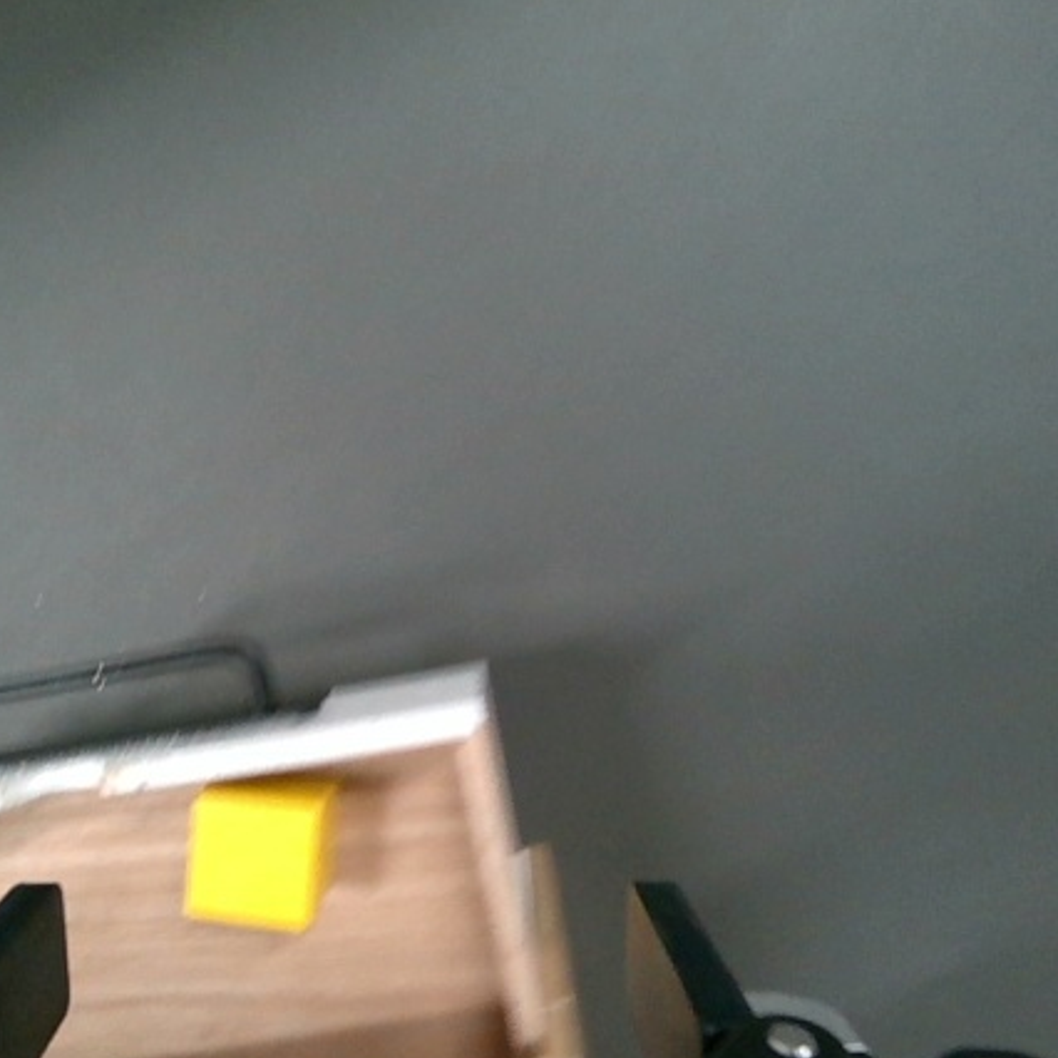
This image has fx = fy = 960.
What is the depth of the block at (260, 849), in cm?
37.3
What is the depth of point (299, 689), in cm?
52.4
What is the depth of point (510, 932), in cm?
37.1
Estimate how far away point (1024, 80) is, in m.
0.467
